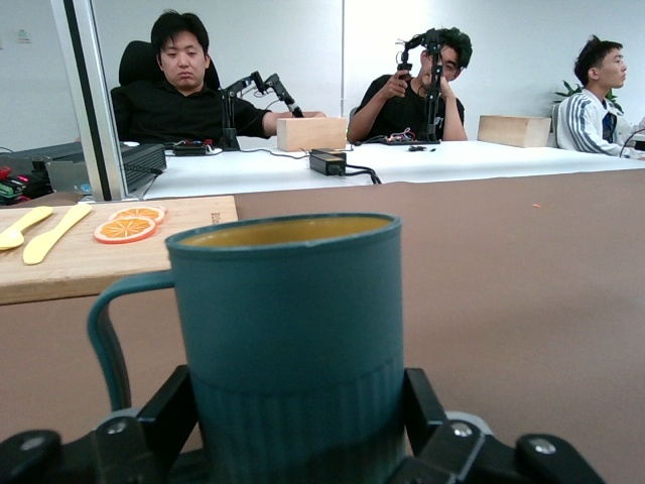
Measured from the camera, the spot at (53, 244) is thirty-five centimetres away.
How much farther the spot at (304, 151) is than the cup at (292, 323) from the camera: one hundred seven centimetres.
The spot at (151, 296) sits thirty centimetres from the camera.
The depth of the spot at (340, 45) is two hundred seventy-four centimetres.
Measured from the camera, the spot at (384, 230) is eleven centimetres away.
